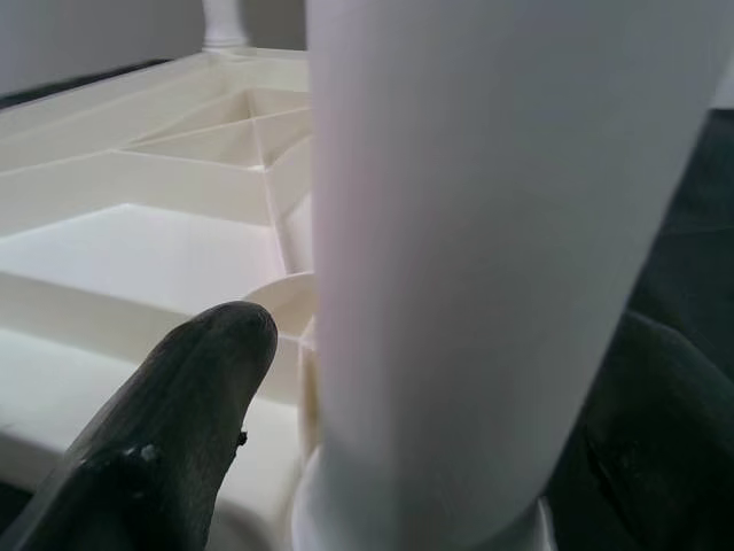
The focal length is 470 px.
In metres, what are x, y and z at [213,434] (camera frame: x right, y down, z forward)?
(-0.023, 0.025, 0.069)

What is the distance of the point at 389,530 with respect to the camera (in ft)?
0.228

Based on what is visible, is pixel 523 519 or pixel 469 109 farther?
pixel 523 519

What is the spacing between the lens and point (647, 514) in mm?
64

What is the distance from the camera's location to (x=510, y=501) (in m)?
0.064

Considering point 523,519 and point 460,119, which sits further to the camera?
point 523,519

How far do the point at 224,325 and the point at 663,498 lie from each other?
71mm

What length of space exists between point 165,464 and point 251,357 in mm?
27

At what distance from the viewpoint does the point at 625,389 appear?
6.9 cm

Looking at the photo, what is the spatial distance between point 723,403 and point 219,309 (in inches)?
3.11

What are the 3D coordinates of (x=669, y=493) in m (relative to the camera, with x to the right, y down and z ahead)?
(0.041, 0.030, 0.063)

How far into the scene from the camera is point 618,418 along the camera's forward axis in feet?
0.230

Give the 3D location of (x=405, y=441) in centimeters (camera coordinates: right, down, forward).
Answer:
(0.5, 2.2, 6.1)

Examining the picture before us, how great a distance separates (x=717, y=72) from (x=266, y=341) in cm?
7.9

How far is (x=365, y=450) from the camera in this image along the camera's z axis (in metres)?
0.065

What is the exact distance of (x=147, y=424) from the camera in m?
0.059

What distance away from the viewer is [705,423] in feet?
0.198

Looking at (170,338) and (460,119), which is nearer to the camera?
(460,119)

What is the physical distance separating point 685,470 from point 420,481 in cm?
3.5

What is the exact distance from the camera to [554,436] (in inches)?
2.23
